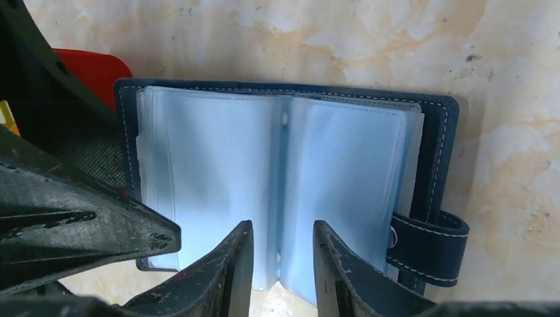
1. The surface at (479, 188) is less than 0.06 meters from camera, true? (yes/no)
no
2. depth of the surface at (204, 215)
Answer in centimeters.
18.0 centimeters
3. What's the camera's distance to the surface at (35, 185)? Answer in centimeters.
12.7 centimeters
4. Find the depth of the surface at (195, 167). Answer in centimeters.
17.5 centimeters
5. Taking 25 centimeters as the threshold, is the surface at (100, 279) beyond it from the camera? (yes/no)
yes
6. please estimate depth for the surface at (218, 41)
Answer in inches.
7.7 inches
